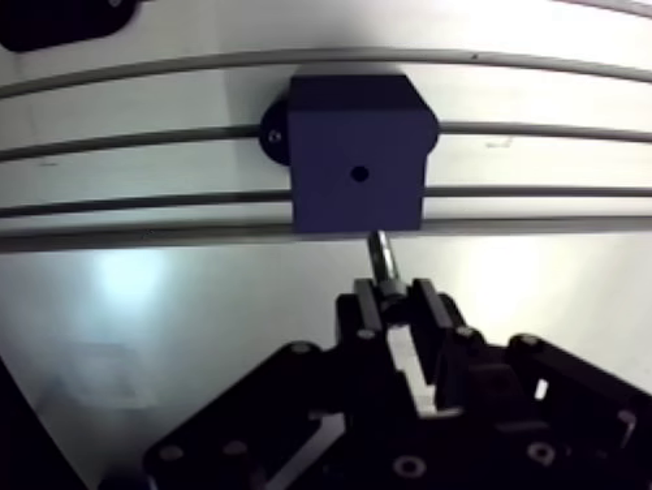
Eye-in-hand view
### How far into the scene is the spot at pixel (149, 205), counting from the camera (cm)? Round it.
Around 35 cm.

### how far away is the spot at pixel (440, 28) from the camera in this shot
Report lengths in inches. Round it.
11 in, roughly.

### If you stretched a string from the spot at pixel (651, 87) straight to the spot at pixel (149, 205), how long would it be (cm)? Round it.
It comes to 39 cm.

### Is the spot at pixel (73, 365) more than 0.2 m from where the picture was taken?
Yes.

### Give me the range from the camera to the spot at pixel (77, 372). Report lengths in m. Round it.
The spot at pixel (77, 372) sits about 0.44 m away.

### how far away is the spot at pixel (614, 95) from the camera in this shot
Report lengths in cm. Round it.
Roughly 31 cm from the viewpoint.

